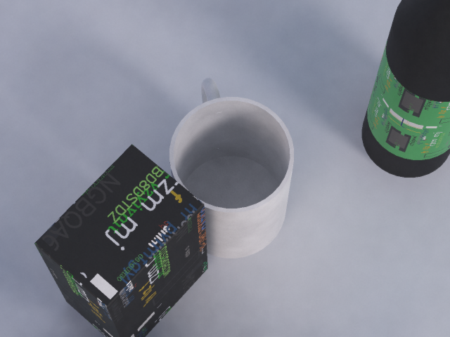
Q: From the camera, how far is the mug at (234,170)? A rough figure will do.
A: 90 cm
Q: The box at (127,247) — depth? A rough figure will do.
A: 72 cm
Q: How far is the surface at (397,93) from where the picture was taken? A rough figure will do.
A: 78 cm
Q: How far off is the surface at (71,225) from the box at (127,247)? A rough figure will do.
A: 4 cm
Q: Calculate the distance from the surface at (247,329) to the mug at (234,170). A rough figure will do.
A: 13 cm
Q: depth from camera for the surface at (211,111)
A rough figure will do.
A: 81 cm
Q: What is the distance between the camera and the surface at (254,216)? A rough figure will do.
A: 79 cm
